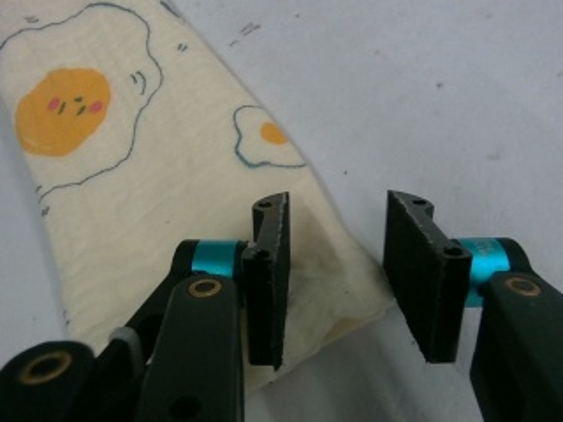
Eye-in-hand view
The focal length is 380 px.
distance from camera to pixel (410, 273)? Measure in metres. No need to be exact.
0.08 metres
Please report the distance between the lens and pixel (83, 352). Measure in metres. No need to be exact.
0.06 metres
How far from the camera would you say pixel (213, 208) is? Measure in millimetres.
112 millimetres
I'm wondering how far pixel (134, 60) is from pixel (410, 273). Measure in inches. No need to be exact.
6 inches
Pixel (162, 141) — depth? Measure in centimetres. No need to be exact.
13 centimetres
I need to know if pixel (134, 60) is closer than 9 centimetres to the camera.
Nope
